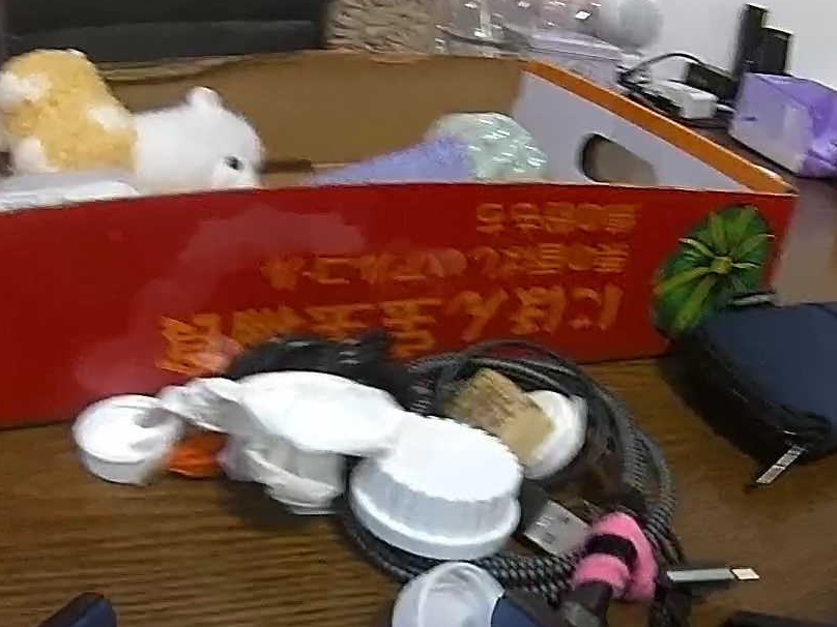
Which way would a fan aimed from the navy zip pouch at the ribbed white cap at (436,494) push the air, right or left as seen by the camera? left
If a detector's box for the ribbed white cap at (436,494) landed squarely on the navy zip pouch, is the box displaced to the left or right of where it belongs? right
